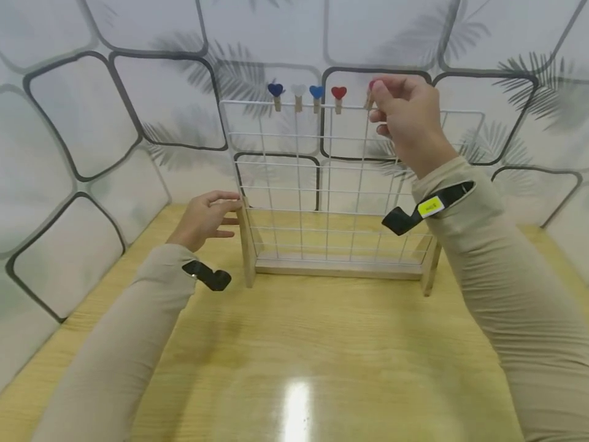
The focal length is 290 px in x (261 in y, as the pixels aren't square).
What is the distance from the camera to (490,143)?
1.831ft

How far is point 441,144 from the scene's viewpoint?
28.8cm

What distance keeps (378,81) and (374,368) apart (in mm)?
446

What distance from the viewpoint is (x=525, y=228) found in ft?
2.331

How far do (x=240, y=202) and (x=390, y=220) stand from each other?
288 millimetres

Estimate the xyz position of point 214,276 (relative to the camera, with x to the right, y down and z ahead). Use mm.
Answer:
(-112, 88, 432)

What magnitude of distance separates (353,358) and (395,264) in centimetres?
21.4

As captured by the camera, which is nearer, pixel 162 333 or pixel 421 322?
pixel 162 333

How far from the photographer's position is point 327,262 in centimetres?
59.5

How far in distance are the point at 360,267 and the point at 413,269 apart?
4.31 inches

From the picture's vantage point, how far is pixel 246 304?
1.852ft

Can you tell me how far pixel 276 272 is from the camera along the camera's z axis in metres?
0.612

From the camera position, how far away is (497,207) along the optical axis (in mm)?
255

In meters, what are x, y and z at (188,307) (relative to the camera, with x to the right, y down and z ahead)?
(-0.192, 0.176, 0.565)

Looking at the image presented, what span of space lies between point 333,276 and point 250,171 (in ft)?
1.071

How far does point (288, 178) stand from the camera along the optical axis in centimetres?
69.9

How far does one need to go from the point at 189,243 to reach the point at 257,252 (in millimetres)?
202

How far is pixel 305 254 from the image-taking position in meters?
0.596

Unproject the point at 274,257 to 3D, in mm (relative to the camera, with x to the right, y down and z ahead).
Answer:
(-41, 83, 611)
